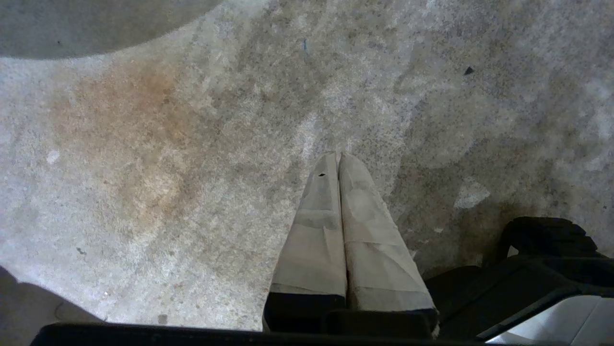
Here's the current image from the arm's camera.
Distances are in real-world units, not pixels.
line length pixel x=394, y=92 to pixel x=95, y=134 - 49 cm
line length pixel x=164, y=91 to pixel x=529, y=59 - 56 cm
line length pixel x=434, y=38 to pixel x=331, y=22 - 15 cm
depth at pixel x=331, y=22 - 46 cm
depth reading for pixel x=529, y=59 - 46 cm
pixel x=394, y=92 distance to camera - 48 cm
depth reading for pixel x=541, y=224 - 44 cm
